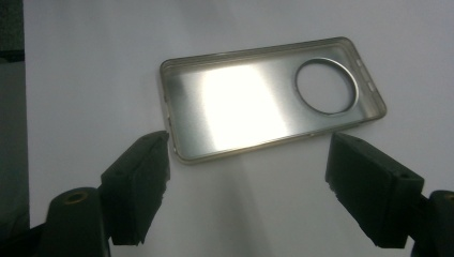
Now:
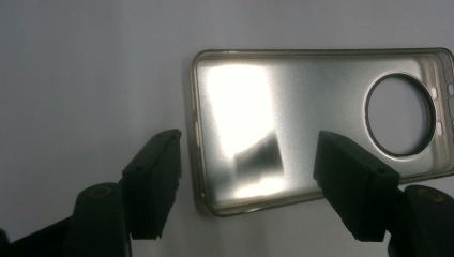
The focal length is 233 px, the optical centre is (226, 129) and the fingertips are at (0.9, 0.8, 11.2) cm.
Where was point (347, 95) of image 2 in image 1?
[278, 79]
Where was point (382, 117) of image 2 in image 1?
[311, 90]
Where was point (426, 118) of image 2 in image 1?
[348, 85]
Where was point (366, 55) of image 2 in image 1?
[286, 49]
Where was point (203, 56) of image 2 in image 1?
[167, 64]
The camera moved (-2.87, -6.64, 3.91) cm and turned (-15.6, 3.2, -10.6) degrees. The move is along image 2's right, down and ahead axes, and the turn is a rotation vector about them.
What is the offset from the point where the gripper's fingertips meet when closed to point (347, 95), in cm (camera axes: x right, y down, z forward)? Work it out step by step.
In image 1: (278, 79)
Lens distortion: small
With the camera's turn undone = (278, 79) rotated by (15.6, -3.2, 10.6) degrees = (284, 19)
Disparity in y = 19 - 95 = -76 px
Pixels from centre = 19 - 129 = -110 px
Depth = (focal length * move down - pixels from centre * move ahead) / disparity = (233 * (-6.64) - (-110) * 3.91) / (-76) = (-1547.12 - (-430.1)) / (-76) = -1117.02 / (-76) = 14.7 cm
Right of the camera = (x - centre x) * depth / focal length = (347 - 226) * 14.7 / 233 = 7.6 cm
Down from the camera = (y - centre y) * depth / focal length = (95 - 129) * 14.7 / 233 = -2.1 cm
Offset = (right, down, depth) - fingertips = (7.6, -2.1, 14.7) - (0.9, 0.8, 11.2) = (6.7, -2.9, 3.5) cm
If I closed now, would that point be between the fingertips? no
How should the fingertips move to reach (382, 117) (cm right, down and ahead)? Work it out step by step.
In image 1: (311, 90)
Lens distortion: small
With the camera's turn undone = (311, 90) rotated by (15.6, -3.2, 10.6) degrees = (315, 39)
Disparity in y = 39 - 117 = -78 px
Pixels from centre = 39 - 129 = -90 px
Depth = (focal length * move down - pixels from centre * move ahead) / disparity = (233 * (-6.64) - (-90) * 3.91) / (-78) = (-1547.12 - (-351.9)) / (-78) = -1195.22 / (-78) = 15.3 cm
Right of the camera = (x - centre x) * depth / focal length = (382 - 226) * 15.3 / 233 = 10.2 cm
Down from the camera = (y - centre y) * depth / focal length = (117 - 129) * 15.3 / 233 = -0.8 cm
Offset = (right, down, depth) - fingertips = (10.2, -0.8, 15.3) - (0.9, 0.8, 11.2) = (9.3, -1.6, 4.1) cm
If I closed now, would that point be between the fingertips? no
